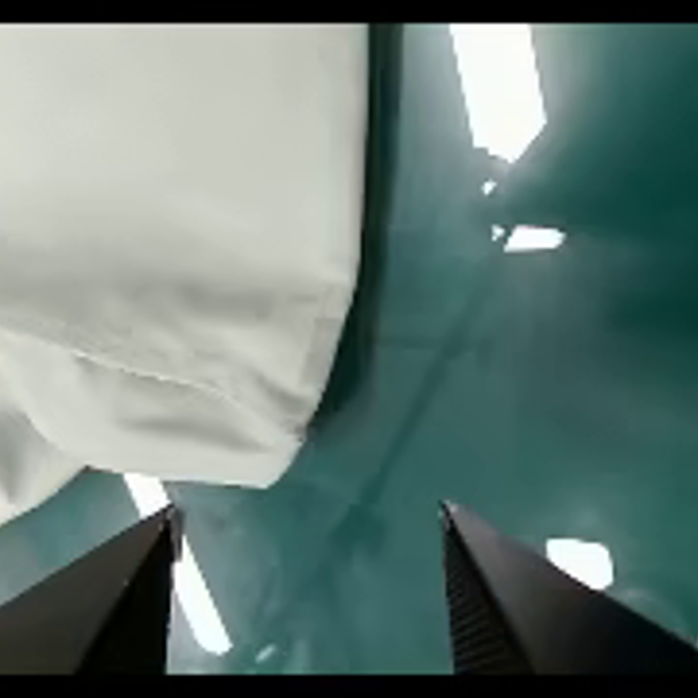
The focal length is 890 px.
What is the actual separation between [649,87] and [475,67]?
0.034 m

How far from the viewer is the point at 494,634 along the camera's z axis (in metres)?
0.141

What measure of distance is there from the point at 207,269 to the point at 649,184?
108 mm

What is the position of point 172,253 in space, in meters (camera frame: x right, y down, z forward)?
(-0.047, -0.025, 0.235)

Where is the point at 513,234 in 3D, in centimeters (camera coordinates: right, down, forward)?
(3.6, -2.5, 20.3)

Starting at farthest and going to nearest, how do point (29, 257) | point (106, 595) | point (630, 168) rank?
1. point (29, 257)
2. point (630, 168)
3. point (106, 595)

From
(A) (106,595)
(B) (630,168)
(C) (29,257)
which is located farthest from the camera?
(C) (29,257)

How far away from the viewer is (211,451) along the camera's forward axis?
0.799 ft

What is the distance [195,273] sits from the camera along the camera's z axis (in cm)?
23.4

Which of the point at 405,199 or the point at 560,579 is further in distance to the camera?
the point at 405,199

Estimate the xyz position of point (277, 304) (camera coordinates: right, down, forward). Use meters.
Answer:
(-0.018, -0.011, 0.228)

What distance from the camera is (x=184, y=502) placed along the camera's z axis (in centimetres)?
30.2

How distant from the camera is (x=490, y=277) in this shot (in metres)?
0.211

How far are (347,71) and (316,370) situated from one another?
0.077 m

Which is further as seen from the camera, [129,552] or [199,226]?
[199,226]

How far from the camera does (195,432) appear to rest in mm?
244

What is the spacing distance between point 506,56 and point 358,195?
43mm

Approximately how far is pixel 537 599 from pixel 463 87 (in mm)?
111

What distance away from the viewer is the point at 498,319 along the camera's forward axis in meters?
0.215

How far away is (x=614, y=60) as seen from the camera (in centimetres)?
17.8

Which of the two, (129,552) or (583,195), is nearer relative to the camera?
(129,552)

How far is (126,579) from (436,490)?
13.4cm

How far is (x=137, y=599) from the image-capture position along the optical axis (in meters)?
0.133
